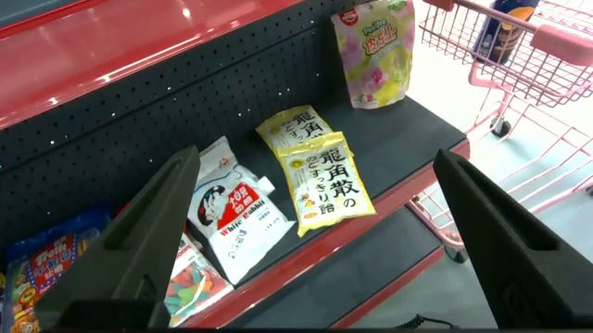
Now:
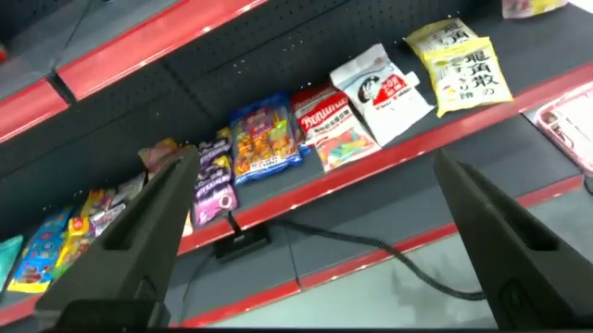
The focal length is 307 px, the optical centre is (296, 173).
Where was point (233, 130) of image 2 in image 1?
[9, 279]
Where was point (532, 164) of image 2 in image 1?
[401, 239]
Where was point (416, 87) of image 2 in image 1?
[270, 196]
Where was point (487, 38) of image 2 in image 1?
[341, 132]
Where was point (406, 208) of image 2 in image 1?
[287, 311]
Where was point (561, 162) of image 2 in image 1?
[424, 235]
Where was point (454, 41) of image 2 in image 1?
[308, 134]
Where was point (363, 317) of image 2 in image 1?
out of view
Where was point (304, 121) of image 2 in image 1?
hidden
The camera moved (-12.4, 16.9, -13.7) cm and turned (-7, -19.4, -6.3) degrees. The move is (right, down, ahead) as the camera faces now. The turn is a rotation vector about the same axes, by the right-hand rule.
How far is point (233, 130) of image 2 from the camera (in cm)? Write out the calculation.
Match in image 1: (9, 279)
Lens distortion: small
Corrected for the turn = (9, 279) rotated by (7, 19.4, 6.3) degrees = (160, 202)
Shift in x = 160 - 233 = -73 px
Pixels from centre = 160 - 296 = -136 px
Depth = (focal length · move right - pixels from centre · move ahead) / shift = (307 · (-12.4) - (-136) · (-13.7)) / (-73) = (-3806.8 - 1863.2) / (-73) = -5670 / (-73) = 77.7 cm
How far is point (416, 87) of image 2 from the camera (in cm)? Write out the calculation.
Match in image 1: (270, 196)
Lens distortion: small
Corrected for the turn = (270, 196) rotated by (7, 19.4, 6.3) degrees = (375, 161)
Shift in y = 161 - 87 = 74 px
Pixels from centre = 161 - 173 = -12 px
Depth = (focal length · move down - pixels from centre · move ahead) / shift = (307 · 16.9 - (-12) · (-13.7)) / 74 = (5188.3 - 164.4) / 74 = 5023.9 / 74 = 67.9 cm
